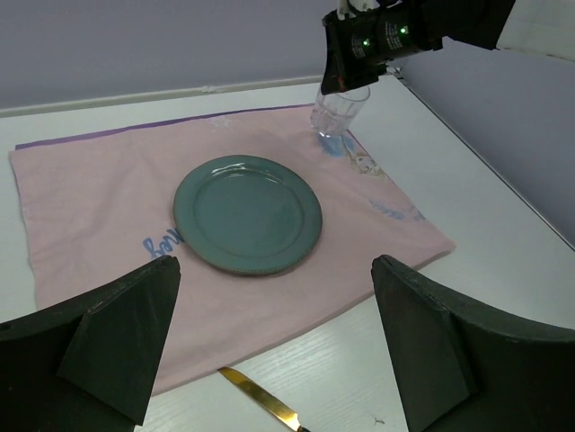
- Would a 10 centimetres advance of the TCP along its approach vector fall short of the plate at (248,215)?
a: Yes b: No
- a
- Which lies nearer to the arm's fingertips, the knife or the pink placemat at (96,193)?
a: the pink placemat b: the knife
- b
- Which side of the fingers is the plate on, and how far over?
a: left: 5.6 centimetres b: right: 5.6 centimetres
- a
